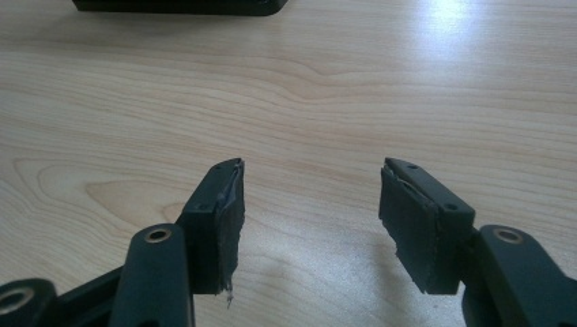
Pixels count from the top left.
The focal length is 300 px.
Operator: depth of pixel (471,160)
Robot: 5.5 in
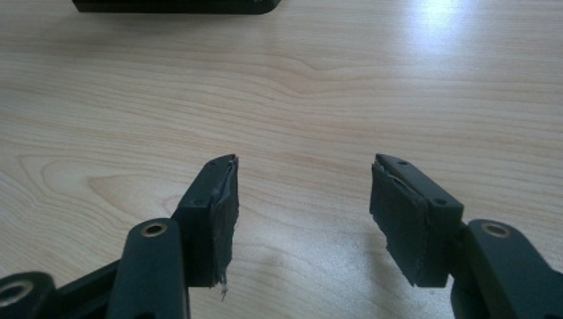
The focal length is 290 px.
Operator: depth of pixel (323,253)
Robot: 4.8 in
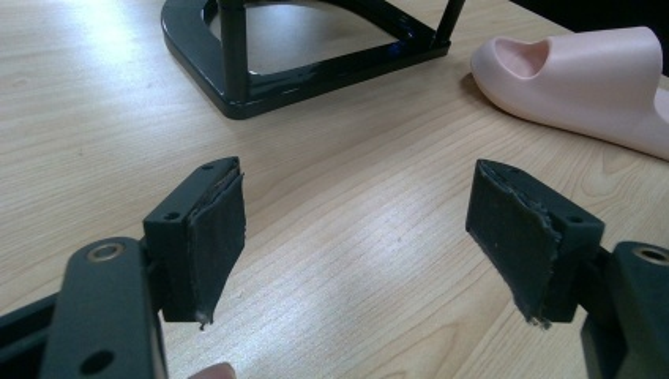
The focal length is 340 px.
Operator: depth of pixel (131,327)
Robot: 2.1 in
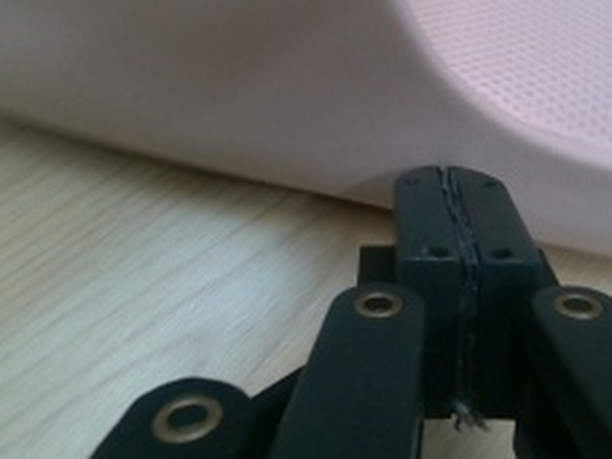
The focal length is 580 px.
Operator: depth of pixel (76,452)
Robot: 4.0 in
